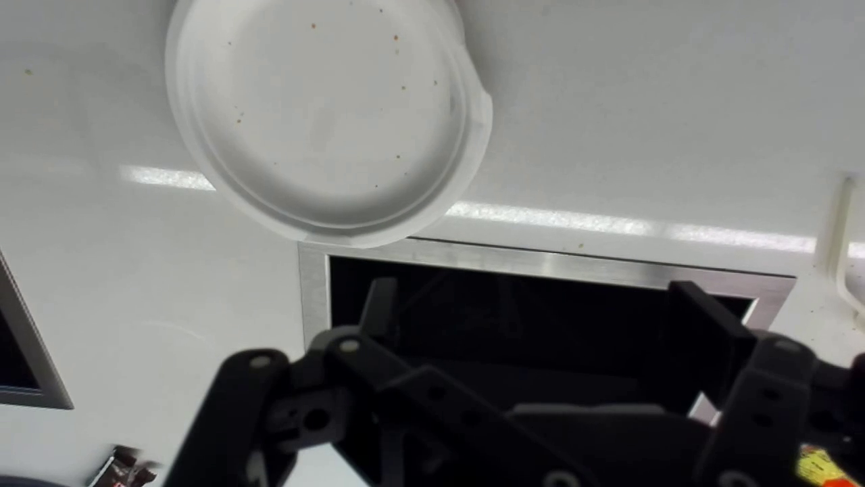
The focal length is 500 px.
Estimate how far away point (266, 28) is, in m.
0.225
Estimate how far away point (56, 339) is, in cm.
34.2
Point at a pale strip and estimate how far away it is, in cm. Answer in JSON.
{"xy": [844, 236], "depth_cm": 26.6}
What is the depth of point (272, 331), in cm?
33.0
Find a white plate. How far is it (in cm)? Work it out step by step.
Position in the image: (318, 87)
Edge pixels: (176, 124), (492, 124)
Apparent size = 492 - 176 = 316 px
True size ≈ 15.9 cm
Distance from the camera = focal length * true size / apparent size = 500 * 15.9 / 316 = 25.2 cm
